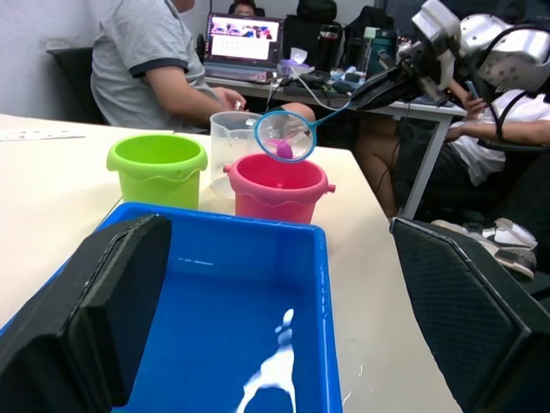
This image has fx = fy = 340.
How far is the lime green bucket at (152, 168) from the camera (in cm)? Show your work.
Physical size ≈ 10.4 cm
Endpoints: (106, 162), (199, 174)
Apparent size = sqrt((199 - 106)^2 + (174 - 162)^2) = 94 px
Distance = focal length * physical size / apparent size = 340 * 10.4 / 94 = 37.6 cm
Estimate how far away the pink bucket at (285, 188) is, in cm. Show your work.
Physical size ≈ 10.5 cm
Endpoints: (230, 182), (325, 193)
Apparent size = sqrt((325 - 230)^2 + (193 - 182)^2) = 96 px
Distance = focal length * physical size / apparent size = 340 * 10.5 / 96 = 37.2 cm
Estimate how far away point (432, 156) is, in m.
1.283
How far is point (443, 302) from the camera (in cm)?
7.5
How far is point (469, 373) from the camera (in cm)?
6.7
